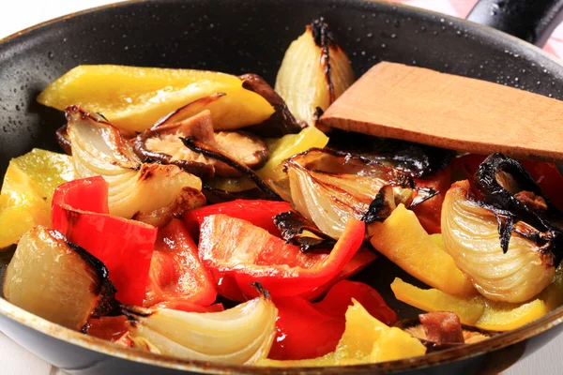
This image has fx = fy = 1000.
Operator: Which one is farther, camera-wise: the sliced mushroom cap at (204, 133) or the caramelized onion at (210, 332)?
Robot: sliced mushroom cap
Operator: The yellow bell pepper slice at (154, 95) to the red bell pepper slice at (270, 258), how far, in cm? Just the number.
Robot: 10.9
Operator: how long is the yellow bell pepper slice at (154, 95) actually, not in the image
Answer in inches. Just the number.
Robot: 3.8
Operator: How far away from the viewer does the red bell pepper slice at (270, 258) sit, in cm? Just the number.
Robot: 35.9
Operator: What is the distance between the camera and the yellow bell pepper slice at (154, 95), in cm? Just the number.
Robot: 43.1
